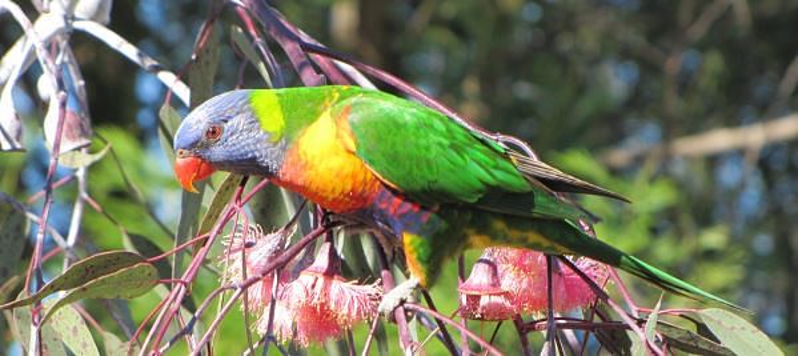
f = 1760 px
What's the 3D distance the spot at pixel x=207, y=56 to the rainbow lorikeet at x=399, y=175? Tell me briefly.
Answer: 15.8cm
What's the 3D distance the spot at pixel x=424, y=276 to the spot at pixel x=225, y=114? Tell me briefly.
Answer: 11.8cm
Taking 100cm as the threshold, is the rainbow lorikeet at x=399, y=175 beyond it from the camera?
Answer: Nope
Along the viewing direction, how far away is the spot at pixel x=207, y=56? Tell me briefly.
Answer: About 92.6cm from the camera.
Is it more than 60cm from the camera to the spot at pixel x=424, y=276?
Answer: Yep
